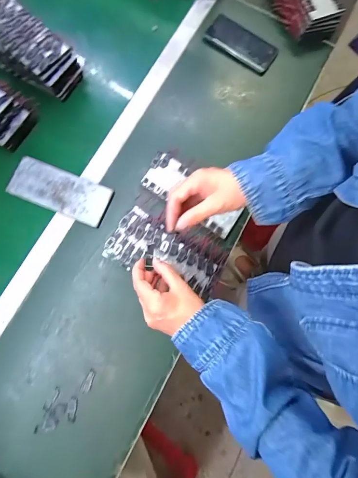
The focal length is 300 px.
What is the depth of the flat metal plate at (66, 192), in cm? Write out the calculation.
Edge pixels: (13, 173), (106, 209)
Actual size across the line of sight ≈ 19.9 cm
Apparent size = √((106 − 13)² + (209 − 173)²) = 100 px
Depth = focal length × actual size / apparent size = 300 × 19.9 / 100 = 59.7 cm
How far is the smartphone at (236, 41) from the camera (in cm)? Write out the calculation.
Edge pixels: (209, 25), (272, 64)
Actual size across the line of sight ≈ 16.6 cm
Apparent size = √((272 − 209)² + (64 − 25)²) = 74 px
Depth = focal length × actual size / apparent size = 300 × 16.6 / 74 = 67.3 cm
